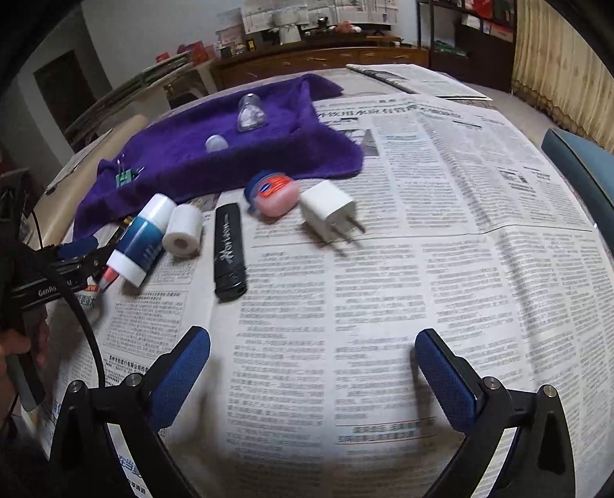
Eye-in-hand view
Input: Find how much deeper the surface at column 400, row 110 is than the surface at column 330, row 406 in this image.
Output: The surface at column 400, row 110 is 16.3 centimetres farther back.
Input: I'd like to know which is nearer the camera: the surface at column 189, row 213 or the surface at column 329, row 54.
Output: The closer one is the surface at column 189, row 213.
Input: Please report the distance between the lens and the surface at column 414, row 112.
Output: It's roughly 25.3 centimetres from the lens.
